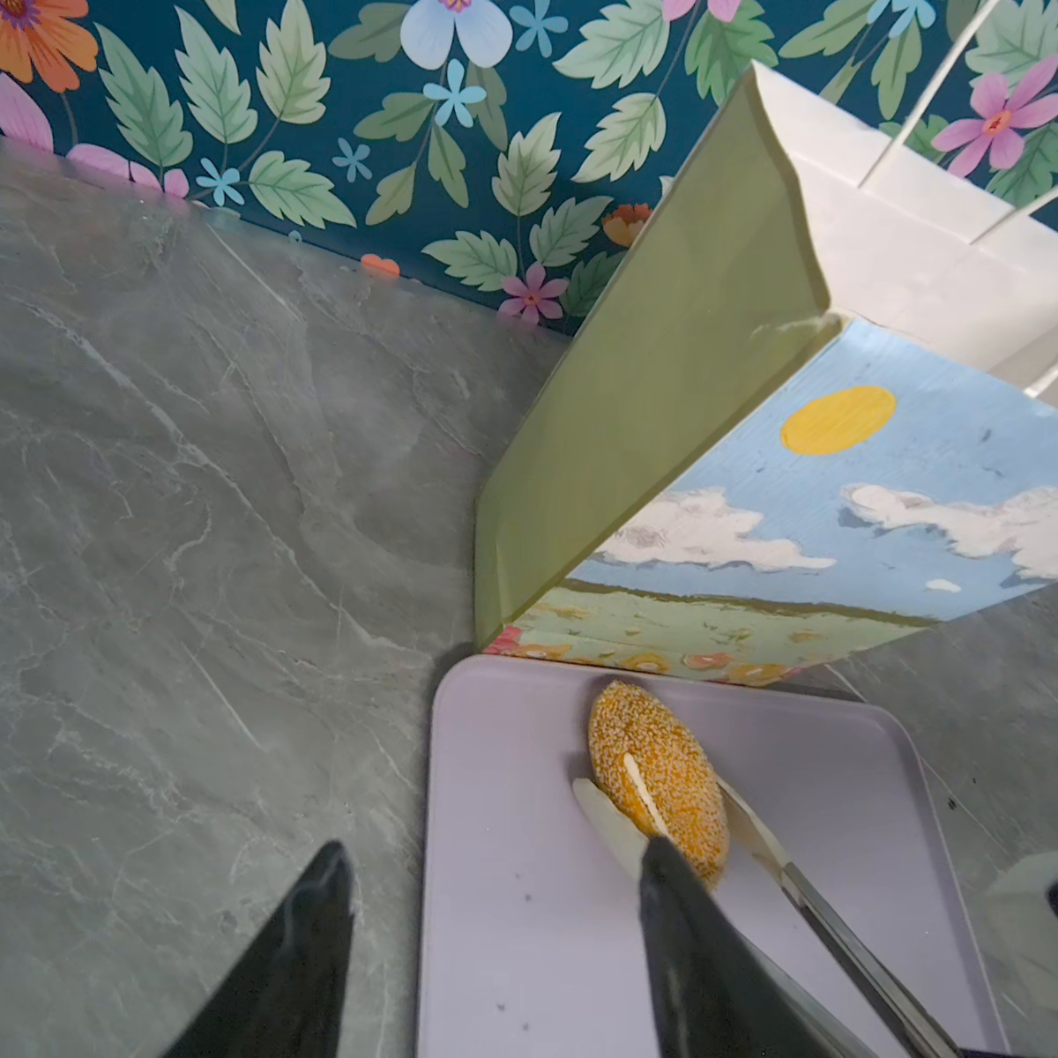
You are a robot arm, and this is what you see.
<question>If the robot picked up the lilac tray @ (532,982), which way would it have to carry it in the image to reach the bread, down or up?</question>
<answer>up</answer>
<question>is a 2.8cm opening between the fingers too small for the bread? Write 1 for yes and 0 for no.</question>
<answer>1</answer>
